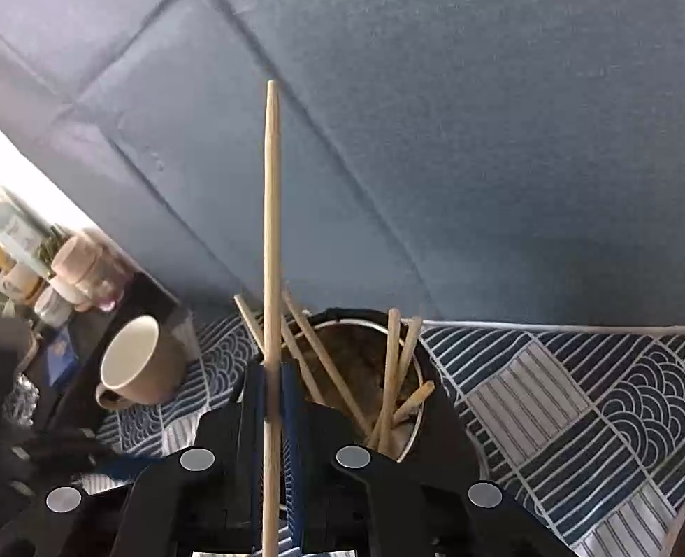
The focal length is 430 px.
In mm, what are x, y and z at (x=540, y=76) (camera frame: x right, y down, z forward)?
(91, -86, 160)

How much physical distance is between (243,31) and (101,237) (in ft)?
1.38

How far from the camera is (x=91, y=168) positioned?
0.36 meters

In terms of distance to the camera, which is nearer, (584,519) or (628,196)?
(628,196)

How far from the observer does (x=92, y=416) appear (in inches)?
18.63

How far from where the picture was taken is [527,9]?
0.450 feet

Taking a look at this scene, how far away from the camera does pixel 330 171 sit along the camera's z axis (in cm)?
26.1

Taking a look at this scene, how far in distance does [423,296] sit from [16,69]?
0.40 metres

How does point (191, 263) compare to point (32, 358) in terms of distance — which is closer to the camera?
point (191, 263)

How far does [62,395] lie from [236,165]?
1.330 ft

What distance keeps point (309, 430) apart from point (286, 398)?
15 mm

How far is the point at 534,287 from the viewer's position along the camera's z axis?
0.932 feet

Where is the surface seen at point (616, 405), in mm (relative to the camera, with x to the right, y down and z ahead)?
(202, 89, 255)

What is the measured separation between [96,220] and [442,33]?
461 millimetres

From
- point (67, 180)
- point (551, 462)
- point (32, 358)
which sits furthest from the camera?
point (32, 358)

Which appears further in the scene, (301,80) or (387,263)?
(387,263)

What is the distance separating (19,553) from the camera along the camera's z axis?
0.138 feet

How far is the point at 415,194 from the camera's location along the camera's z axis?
0.25 meters

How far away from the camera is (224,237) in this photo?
0.38 metres

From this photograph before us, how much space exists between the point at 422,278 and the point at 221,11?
9.07 inches

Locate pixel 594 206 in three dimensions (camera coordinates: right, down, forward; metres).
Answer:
(0.142, -0.038, 0.207)

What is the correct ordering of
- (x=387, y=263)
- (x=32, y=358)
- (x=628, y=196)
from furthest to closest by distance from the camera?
(x=32, y=358) → (x=387, y=263) → (x=628, y=196)

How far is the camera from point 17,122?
0.33m
